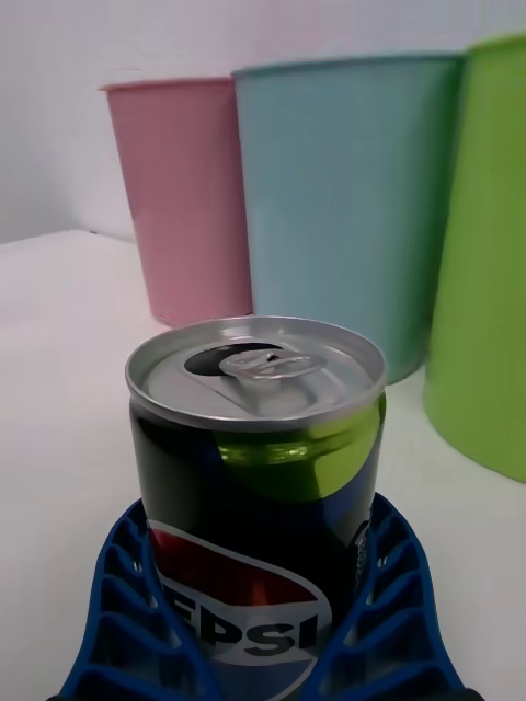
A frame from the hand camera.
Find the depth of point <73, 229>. 34.0 inches
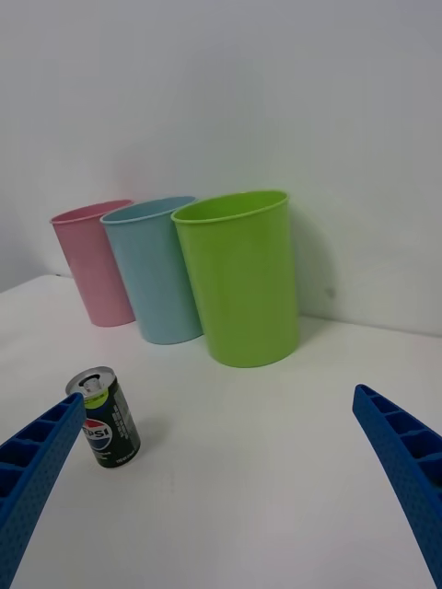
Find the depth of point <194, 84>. 21.9 inches
